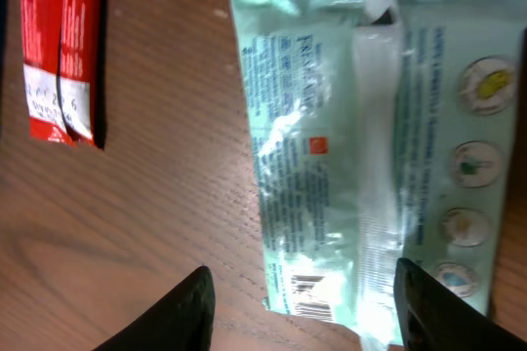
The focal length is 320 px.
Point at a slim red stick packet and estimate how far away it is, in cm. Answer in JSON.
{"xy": [60, 20], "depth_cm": 11.7}
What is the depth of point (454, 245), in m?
0.090
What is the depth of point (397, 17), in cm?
7.5
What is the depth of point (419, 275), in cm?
8.1
